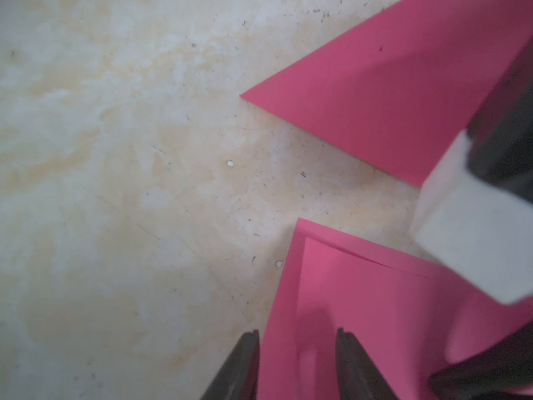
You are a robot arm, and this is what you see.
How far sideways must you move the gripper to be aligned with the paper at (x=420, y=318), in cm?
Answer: Right 7.1 cm
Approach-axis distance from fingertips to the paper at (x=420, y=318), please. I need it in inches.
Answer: 0.8 in
